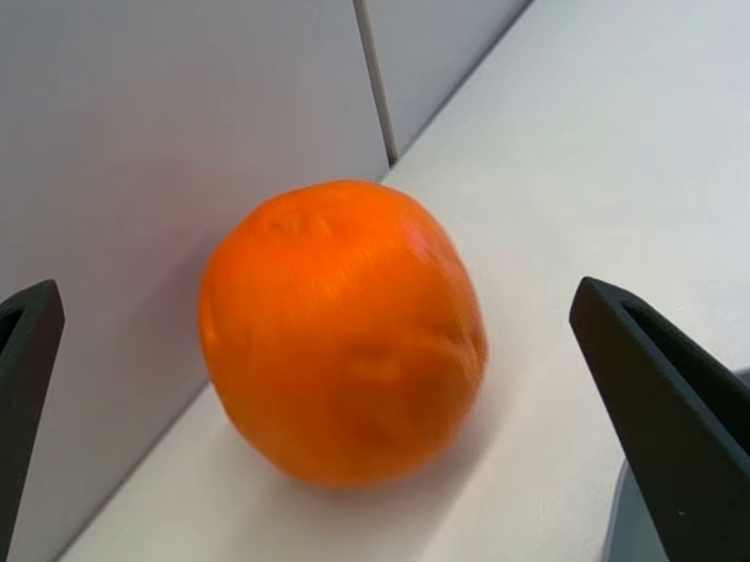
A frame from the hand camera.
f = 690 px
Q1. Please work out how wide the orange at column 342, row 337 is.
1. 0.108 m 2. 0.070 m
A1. 2.

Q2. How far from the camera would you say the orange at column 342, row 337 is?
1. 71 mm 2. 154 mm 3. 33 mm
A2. 2.

